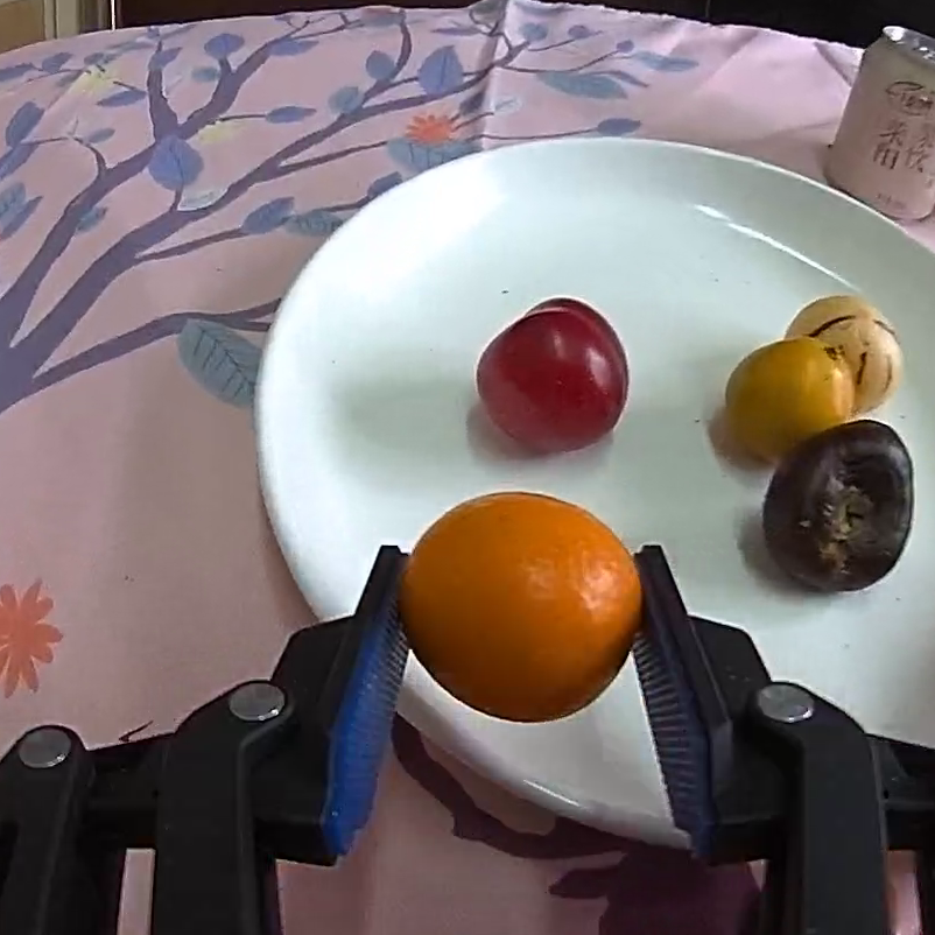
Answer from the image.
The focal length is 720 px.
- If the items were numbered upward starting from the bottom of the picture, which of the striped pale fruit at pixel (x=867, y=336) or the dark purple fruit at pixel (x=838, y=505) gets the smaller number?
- The dark purple fruit.
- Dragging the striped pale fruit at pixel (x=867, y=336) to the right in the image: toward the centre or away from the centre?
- Away from the centre.
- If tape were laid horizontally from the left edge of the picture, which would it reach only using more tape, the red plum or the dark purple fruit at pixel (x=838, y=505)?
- The dark purple fruit.
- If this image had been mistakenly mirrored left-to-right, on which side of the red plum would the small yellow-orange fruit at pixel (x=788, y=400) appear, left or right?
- Left.
